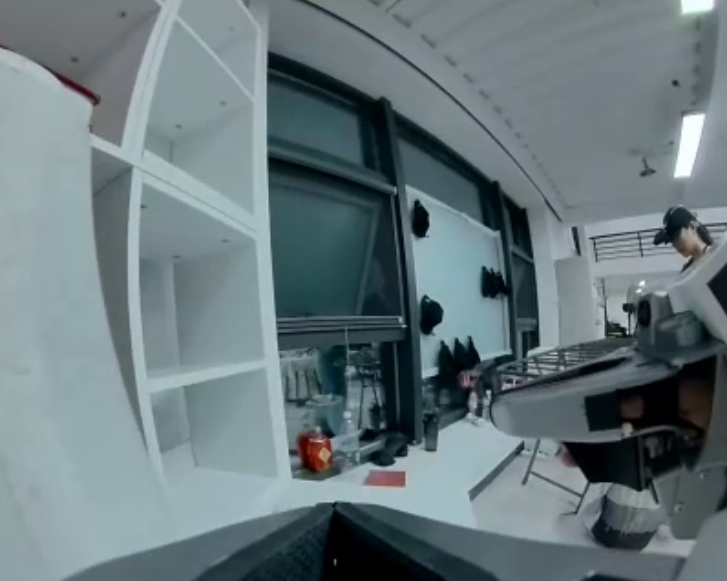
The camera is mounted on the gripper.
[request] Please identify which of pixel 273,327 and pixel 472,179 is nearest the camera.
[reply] pixel 273,327
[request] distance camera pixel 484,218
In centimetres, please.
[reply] approx. 269 cm
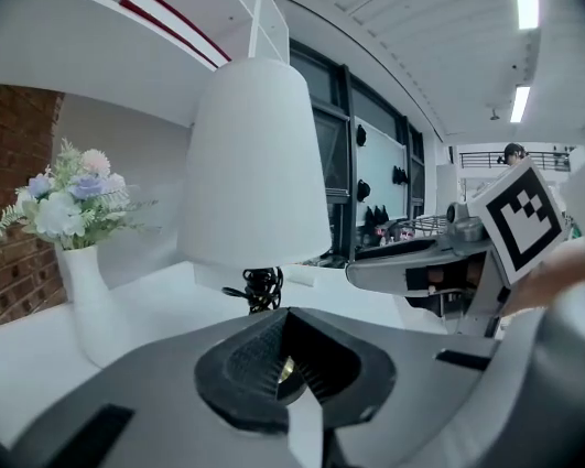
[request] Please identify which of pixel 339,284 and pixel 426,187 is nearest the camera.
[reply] pixel 339,284
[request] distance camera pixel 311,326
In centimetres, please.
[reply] approx. 8 cm
